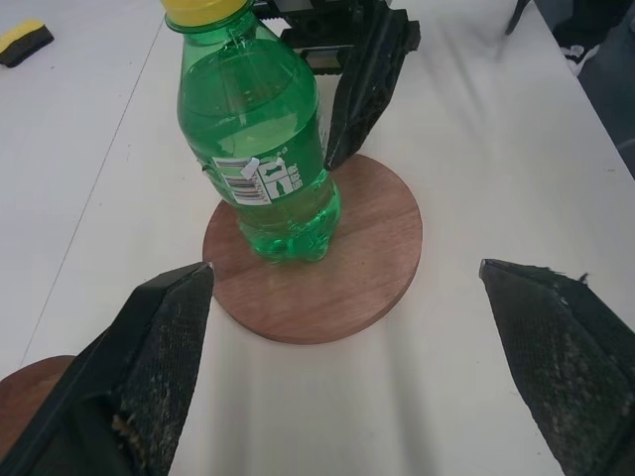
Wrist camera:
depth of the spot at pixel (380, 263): 23 centimetres
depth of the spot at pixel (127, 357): 6 centimetres
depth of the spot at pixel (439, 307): 22 centimetres
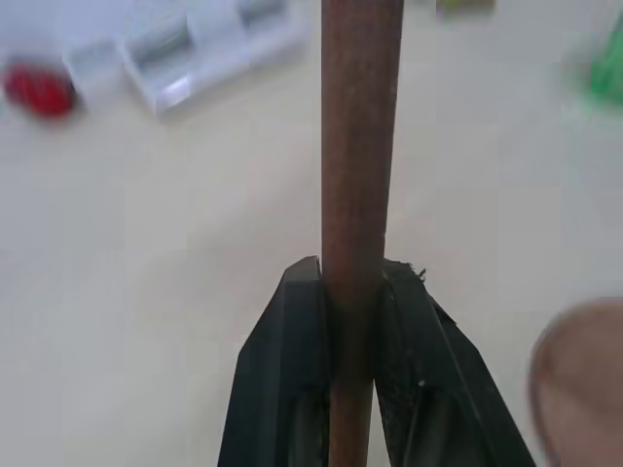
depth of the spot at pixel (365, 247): 7 centimetres
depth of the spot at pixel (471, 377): 6 centimetres
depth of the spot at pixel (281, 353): 6 centimetres
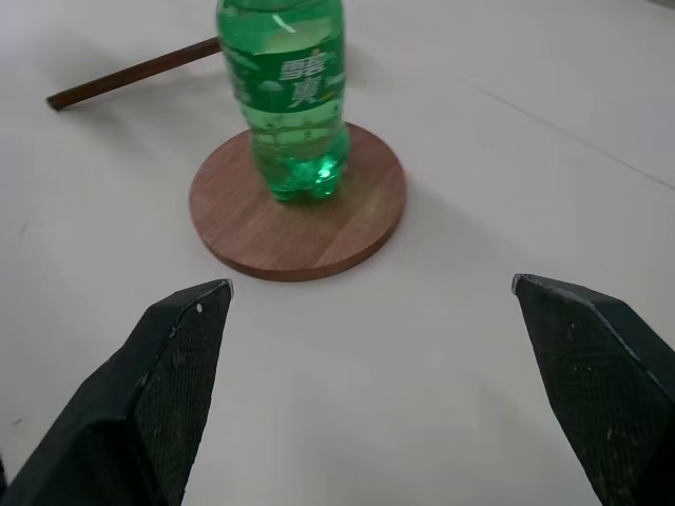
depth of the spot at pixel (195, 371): 8 centimetres
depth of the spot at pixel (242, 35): 18 centimetres
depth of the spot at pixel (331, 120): 22 centimetres
